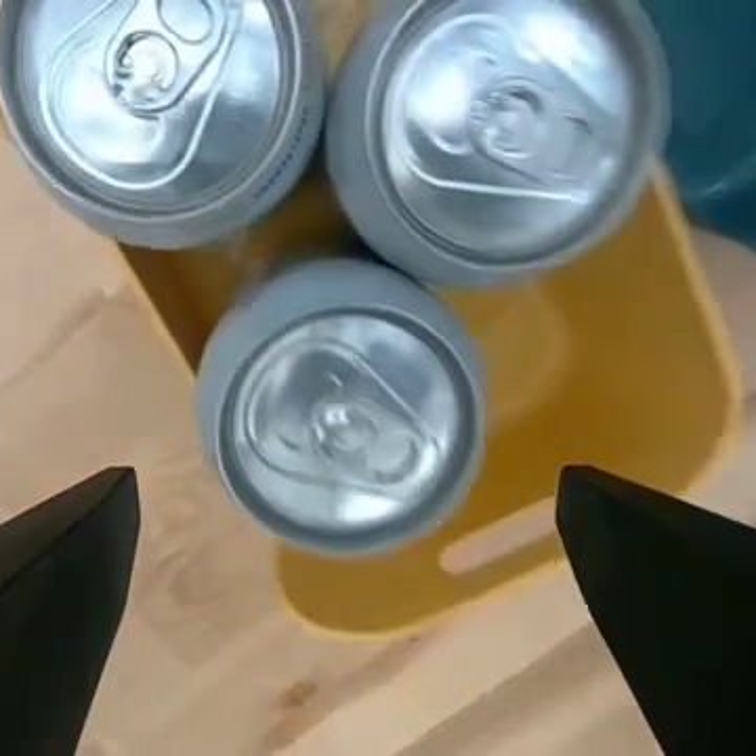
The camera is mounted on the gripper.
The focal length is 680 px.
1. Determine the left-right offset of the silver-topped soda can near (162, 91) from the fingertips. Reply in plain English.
Centering the tool tip on the silver-topped soda can near (162, 91) calls for a sideways translation of 3.3 cm to the left.
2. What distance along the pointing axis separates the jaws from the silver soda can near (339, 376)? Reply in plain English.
Only counting the approach direction, the silver soda can near (339, 376) is forward of the fingertip plane by 3.3 cm.
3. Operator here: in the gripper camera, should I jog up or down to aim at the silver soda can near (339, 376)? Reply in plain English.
Pointing the TCP at the silver soda can near (339, 376) means moving it in the image up.
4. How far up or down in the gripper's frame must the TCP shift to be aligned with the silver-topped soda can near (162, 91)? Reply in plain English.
In the gripper frame, the vertical correction needed to align with the silver-topped soda can near (162, 91) is 6.3 cm up.
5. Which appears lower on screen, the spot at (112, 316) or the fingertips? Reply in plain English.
The fingertips are lower in the image.
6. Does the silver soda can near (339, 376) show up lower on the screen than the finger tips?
No.
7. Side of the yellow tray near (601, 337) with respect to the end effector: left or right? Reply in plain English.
Compared with the jaws, the yellow tray near (601, 337) is off to the right.
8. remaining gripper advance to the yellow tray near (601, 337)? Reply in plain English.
Looking down the gripper's axis, the fingertips are behind the yellow tray near (601, 337) by 12.8 cm.
